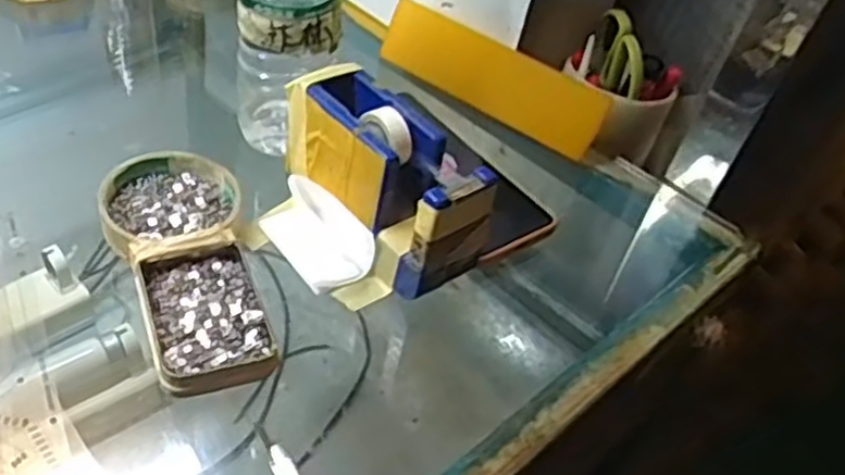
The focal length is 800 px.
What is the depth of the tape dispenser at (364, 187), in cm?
45.7
